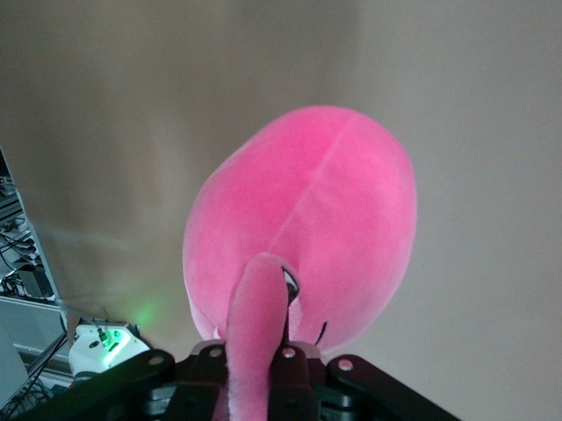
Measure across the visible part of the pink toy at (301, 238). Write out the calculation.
True span ~ 15.9 cm
Edge pixels: (199, 331), (402, 148)
Span in the image = sqrt((402 - 199)**2 + (331 - 148)**2) = 273 px
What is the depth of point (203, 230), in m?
0.180
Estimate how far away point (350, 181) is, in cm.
18.0
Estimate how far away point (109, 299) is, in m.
0.810
